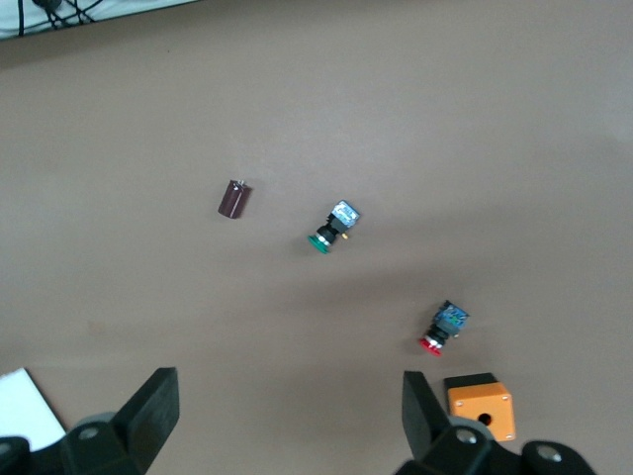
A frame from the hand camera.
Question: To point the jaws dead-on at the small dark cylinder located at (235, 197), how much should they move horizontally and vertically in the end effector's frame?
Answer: Left by 4.1 inches; up by 2.9 inches.

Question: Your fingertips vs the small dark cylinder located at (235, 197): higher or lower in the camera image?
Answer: Lower.

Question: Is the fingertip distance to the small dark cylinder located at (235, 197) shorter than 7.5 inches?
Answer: No.

